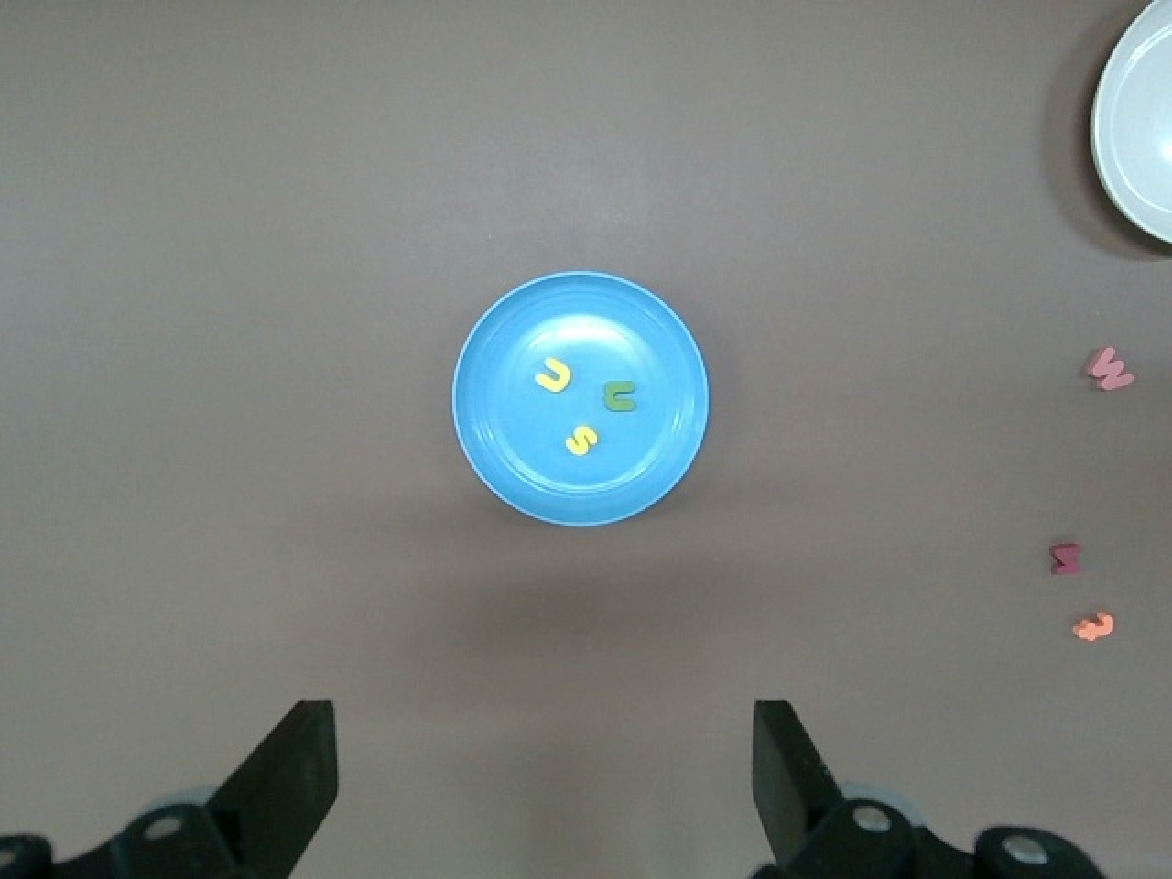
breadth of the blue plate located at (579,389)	197 millimetres
